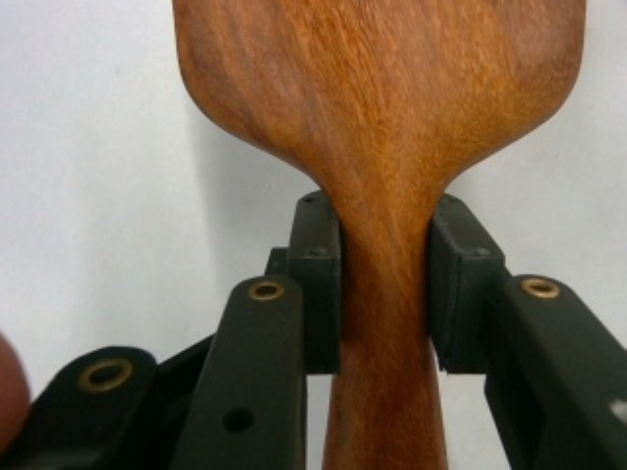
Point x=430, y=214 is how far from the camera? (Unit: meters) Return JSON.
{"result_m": 0.089}
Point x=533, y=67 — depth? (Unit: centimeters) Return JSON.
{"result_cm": 8.4}
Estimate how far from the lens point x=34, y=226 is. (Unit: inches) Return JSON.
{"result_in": 6.2}
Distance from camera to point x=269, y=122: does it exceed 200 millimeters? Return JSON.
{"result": false}
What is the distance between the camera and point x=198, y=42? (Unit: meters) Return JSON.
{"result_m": 0.089}
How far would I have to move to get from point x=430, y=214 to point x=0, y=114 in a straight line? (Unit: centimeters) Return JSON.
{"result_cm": 17.3}
